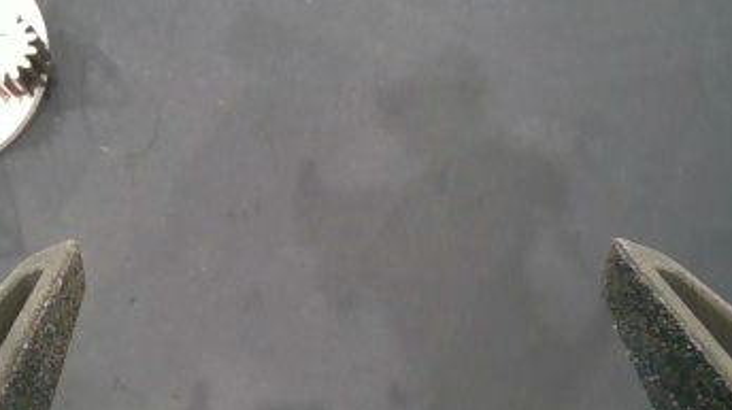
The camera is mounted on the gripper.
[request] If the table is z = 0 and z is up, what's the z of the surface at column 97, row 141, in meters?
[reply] Its height is 0.000m.
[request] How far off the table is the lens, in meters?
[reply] It's 0.373m up.
